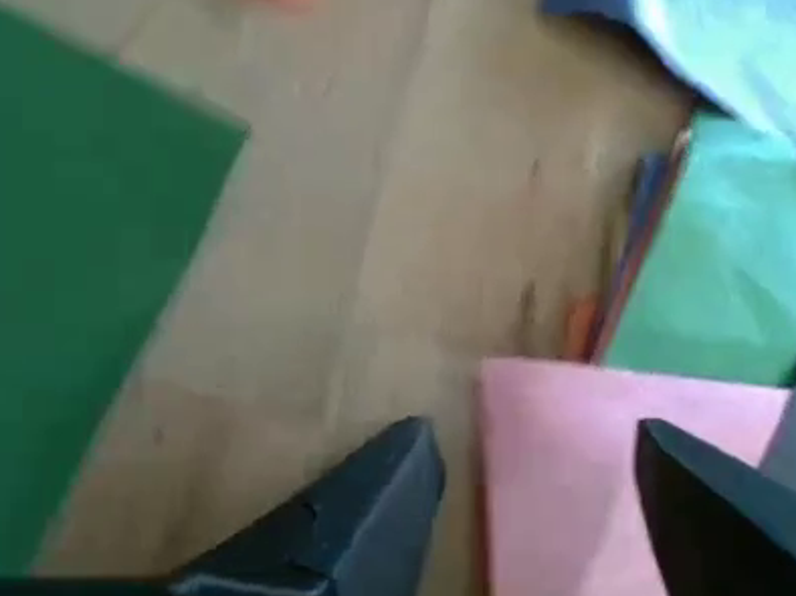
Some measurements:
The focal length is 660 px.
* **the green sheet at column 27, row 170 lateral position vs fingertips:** 66 mm to the left
